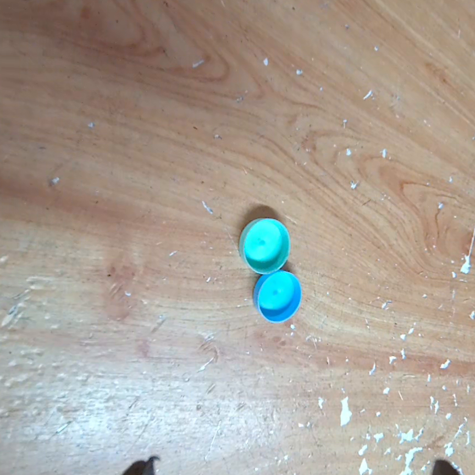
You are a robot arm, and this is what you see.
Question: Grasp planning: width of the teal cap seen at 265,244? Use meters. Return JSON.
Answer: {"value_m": 0.027}

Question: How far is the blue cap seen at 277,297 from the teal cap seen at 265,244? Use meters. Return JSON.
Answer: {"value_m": 0.029}

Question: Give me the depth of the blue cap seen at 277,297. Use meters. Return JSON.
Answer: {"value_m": 0.202}

